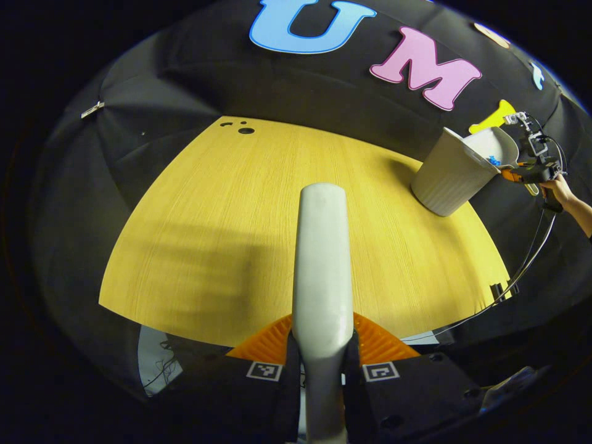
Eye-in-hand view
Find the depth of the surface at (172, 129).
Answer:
Approximately 557 millimetres.
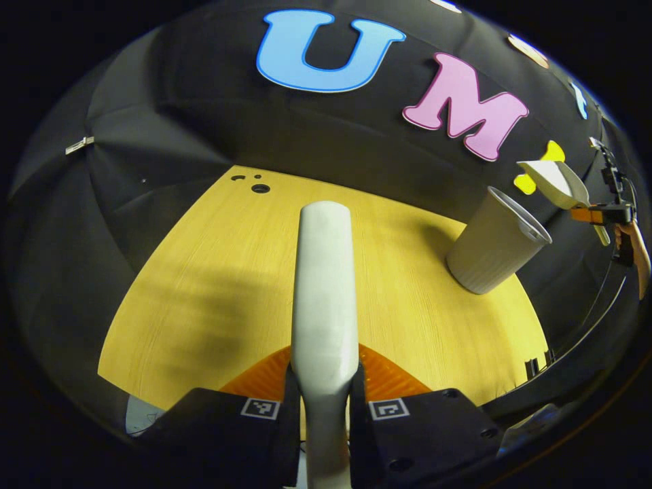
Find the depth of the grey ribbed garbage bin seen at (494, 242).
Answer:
Approximately 368 millimetres.
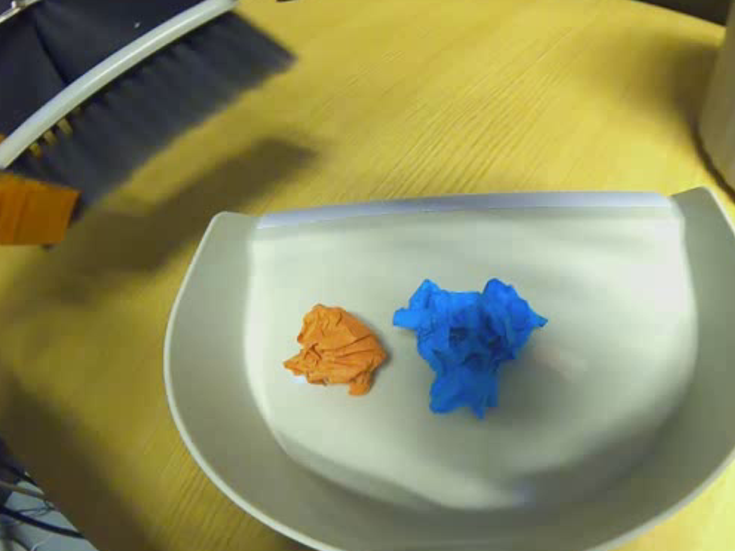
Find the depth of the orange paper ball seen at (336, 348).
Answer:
Approximately 176 millimetres.
